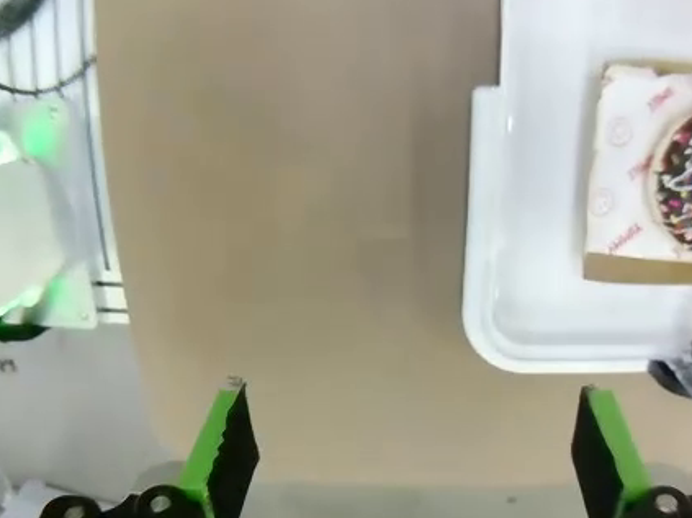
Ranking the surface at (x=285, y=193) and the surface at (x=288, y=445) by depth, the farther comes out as the surface at (x=288, y=445).
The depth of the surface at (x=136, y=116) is 0.364 m.
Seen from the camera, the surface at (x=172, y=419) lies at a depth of 0.446 m.
